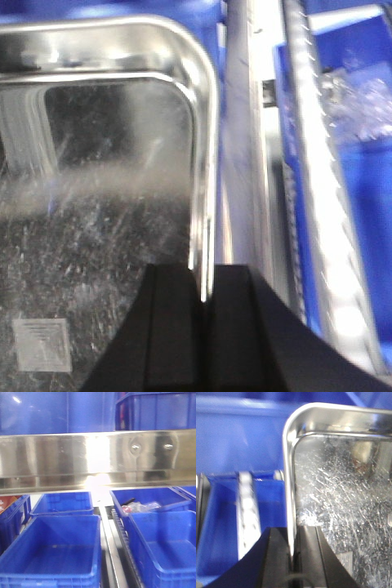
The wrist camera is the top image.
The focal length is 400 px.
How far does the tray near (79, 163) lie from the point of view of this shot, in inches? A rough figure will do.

7in.

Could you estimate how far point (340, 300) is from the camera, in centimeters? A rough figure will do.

32cm.

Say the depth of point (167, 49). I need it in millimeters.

199mm.

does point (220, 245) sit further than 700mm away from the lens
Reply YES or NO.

NO.

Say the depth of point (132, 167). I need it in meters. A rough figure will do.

0.17m.

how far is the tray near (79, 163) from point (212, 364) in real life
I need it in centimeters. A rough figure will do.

11cm.

